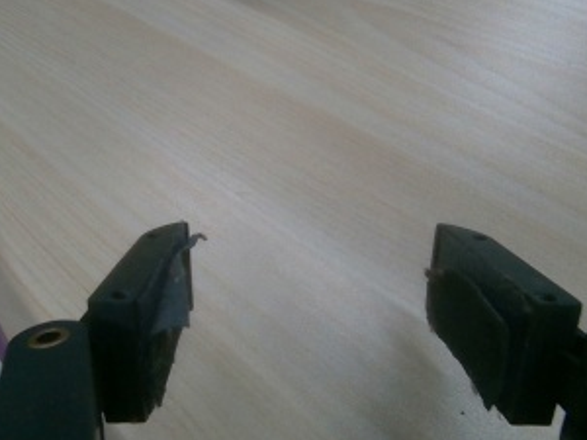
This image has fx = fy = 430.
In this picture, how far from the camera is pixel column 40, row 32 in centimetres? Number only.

21.0

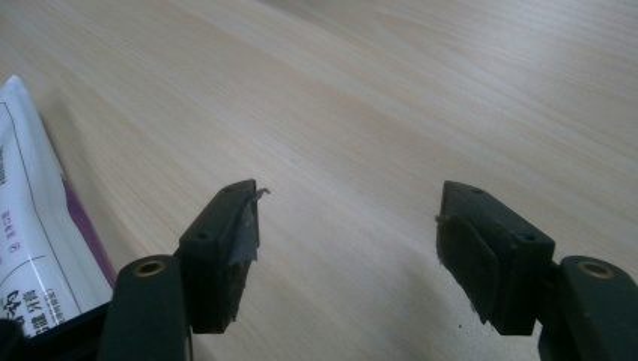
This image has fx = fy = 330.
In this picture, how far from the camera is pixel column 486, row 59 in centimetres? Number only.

18.2

